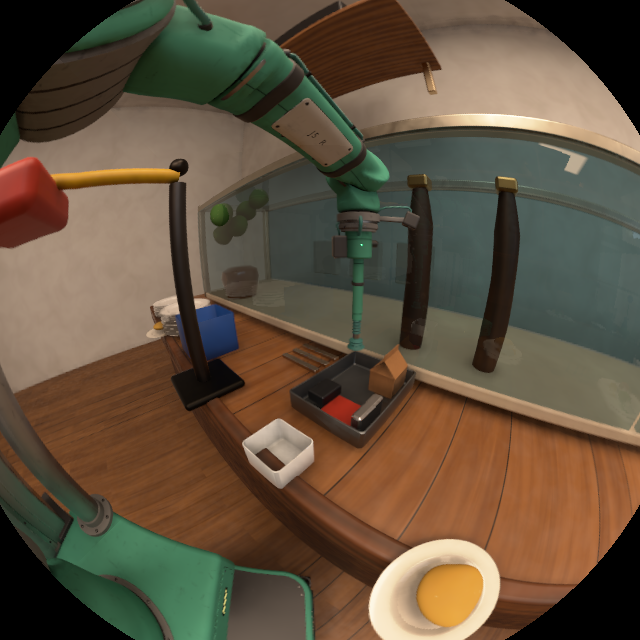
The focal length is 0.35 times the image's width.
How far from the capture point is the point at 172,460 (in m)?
1.12

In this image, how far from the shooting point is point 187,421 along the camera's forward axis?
4.976 feet

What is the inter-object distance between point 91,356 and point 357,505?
4099 mm

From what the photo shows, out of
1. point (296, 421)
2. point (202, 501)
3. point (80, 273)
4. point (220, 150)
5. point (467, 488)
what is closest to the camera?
point (467, 488)

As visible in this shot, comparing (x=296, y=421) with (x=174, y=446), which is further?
(x=174, y=446)

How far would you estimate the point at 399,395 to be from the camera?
1.481 feet

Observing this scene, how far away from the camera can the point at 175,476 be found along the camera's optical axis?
1001 mm

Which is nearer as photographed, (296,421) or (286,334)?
(296,421)

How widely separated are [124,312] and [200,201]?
220.5cm

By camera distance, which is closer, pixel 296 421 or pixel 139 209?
pixel 296 421

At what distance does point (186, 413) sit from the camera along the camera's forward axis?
1.60 meters

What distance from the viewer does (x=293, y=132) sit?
0.17 meters

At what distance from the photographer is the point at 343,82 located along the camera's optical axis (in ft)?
3.45

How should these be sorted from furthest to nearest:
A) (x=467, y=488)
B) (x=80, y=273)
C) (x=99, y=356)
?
1. (x=99, y=356)
2. (x=80, y=273)
3. (x=467, y=488)

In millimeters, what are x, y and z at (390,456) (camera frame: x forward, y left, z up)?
(346, -131, -253)

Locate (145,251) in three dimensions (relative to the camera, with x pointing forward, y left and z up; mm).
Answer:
(2586, 2695, 1058)

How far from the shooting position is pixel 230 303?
1.18 m

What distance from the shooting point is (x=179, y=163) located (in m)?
0.34

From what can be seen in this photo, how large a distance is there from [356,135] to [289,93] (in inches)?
5.69

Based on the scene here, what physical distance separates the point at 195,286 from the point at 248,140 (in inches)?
113.84

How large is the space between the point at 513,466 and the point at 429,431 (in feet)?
0.69

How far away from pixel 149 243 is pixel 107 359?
1934 millimetres

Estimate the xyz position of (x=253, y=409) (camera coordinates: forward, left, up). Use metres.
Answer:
(0.478, 0.156, -0.210)
